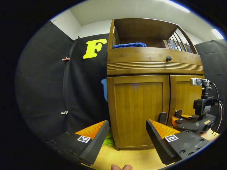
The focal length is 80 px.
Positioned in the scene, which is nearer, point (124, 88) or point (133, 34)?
point (124, 88)

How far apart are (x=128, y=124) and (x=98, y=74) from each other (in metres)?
0.633

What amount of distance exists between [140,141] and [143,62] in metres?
0.479

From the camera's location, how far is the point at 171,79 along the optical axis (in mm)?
258

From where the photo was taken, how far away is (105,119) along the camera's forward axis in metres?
0.812

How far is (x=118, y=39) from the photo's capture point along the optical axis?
64.3 centimetres

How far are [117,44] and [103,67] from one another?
0.316 meters

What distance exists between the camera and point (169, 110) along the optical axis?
0.841ft

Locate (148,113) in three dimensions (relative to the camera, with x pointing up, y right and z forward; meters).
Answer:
(-0.146, 0.152, 0.288)

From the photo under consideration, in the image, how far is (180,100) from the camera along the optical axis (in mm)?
243

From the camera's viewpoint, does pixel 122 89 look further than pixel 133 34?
No

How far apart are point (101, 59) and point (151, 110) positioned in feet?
2.434

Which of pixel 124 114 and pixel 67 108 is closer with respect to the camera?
pixel 124 114

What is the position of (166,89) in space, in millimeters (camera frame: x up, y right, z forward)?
(-22, 223, 268)

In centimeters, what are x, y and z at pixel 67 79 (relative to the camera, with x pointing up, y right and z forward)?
(7.7, -56.7, 79.4)

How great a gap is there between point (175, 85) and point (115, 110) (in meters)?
0.307

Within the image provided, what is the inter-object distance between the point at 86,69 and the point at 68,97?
1.441 feet

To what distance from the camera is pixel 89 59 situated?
806 millimetres

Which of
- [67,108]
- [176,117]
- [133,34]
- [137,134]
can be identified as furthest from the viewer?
[67,108]

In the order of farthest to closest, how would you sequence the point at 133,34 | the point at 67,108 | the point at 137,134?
1. the point at 67,108
2. the point at 133,34
3. the point at 137,134

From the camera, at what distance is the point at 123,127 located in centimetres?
31.5

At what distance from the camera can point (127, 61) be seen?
0.309m

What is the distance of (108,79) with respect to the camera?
32.4 centimetres
